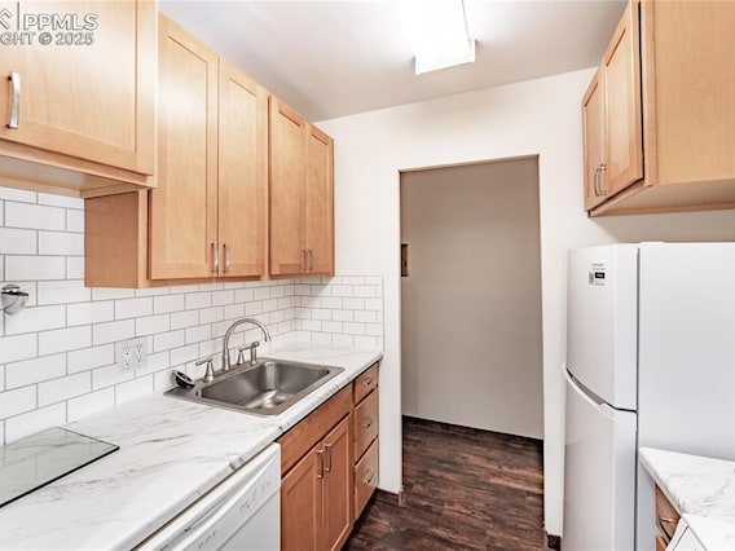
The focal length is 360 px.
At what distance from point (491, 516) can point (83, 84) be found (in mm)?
2698

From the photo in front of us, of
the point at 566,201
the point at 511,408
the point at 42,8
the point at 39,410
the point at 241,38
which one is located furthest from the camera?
the point at 511,408

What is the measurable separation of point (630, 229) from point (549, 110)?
2.43 feet

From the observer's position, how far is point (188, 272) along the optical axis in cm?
127

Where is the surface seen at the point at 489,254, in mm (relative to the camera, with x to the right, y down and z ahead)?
(1058, -186, 3188)

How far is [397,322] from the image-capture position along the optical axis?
2.27m

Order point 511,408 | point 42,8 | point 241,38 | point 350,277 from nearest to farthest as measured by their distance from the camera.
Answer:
point 42,8
point 241,38
point 350,277
point 511,408

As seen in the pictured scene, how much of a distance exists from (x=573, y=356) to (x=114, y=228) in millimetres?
1910

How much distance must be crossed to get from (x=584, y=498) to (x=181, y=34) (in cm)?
235

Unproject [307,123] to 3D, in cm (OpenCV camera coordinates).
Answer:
(-35, -87, 205)

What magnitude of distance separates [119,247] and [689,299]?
183cm

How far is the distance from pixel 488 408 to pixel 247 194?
2755 mm

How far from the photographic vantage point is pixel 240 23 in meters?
1.49

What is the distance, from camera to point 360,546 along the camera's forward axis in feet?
6.17

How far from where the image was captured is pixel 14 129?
73cm

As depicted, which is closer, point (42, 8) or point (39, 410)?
point (42, 8)

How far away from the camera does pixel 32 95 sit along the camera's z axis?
0.77 metres

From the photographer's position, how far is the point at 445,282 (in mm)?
3340

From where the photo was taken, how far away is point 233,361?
1943mm

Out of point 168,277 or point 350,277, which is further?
point 350,277

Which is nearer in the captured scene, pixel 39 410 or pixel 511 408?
pixel 39 410

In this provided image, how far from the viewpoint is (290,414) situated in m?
1.31

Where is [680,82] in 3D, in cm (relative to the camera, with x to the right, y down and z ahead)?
(93, -58, 112)
